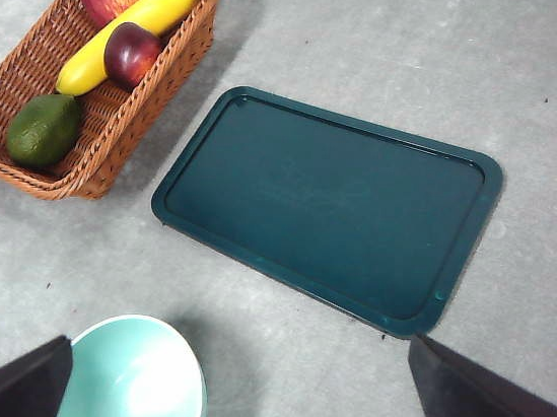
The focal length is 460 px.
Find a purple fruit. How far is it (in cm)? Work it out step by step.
Position in the image: (134, 48)
Edges: (113, 80), (144, 30)
Size in pixels = √((144 − 113)² + (80 − 30)²) = 59 px
True size ≈ 5.7 cm
Depth = focal length × true size / size in pixels = 460 × 5.7 / 59 = 44.4 cm
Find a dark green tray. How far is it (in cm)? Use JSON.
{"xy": [357, 212], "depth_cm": 37.8}
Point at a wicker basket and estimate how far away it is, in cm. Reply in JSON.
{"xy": [118, 118], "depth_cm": 41.3}
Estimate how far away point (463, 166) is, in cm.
36.9
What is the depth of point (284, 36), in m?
0.493
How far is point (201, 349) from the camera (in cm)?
36.9
